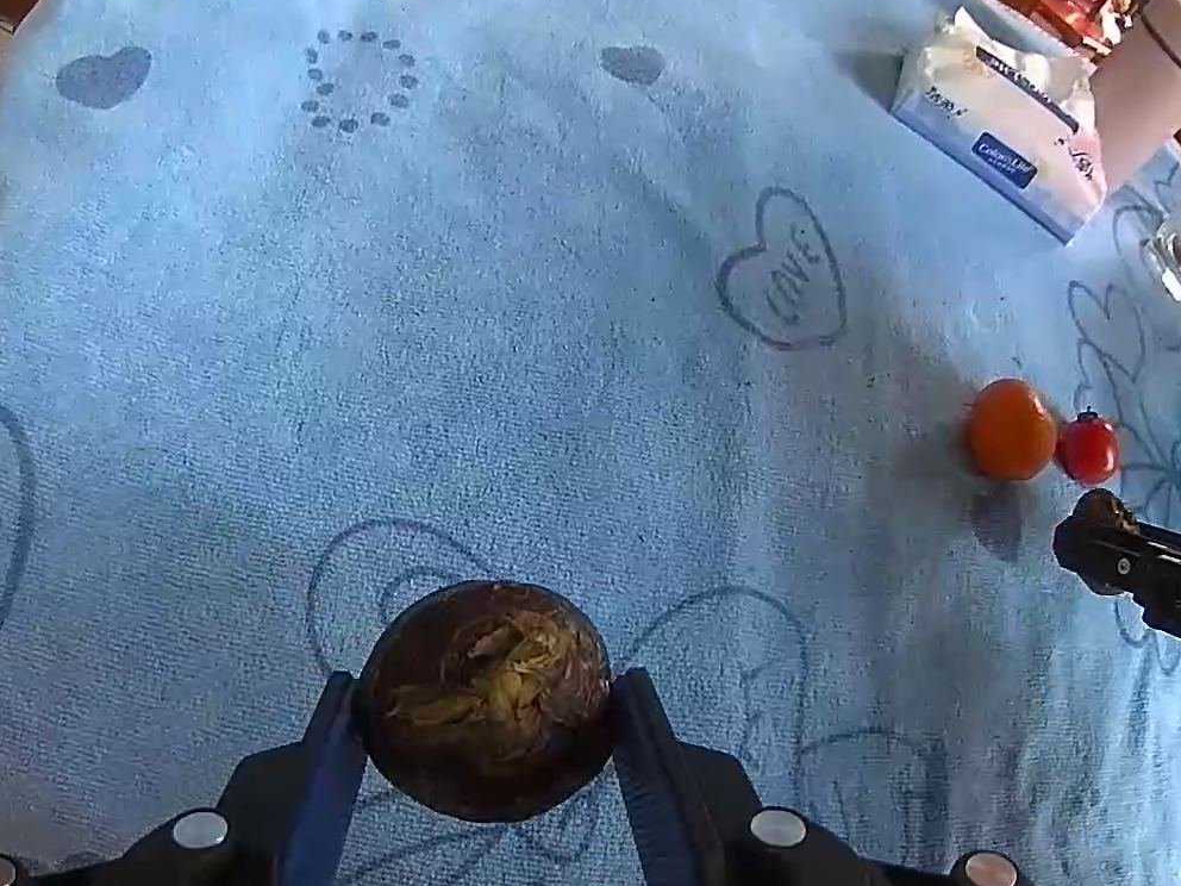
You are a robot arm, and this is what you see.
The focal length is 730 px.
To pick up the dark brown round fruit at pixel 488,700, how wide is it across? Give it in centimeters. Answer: Approx. 4.1 cm.
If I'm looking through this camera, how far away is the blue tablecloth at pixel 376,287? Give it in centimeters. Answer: Approx. 23.0 cm.
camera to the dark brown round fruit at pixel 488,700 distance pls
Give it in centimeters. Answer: Approx. 10.5 cm.
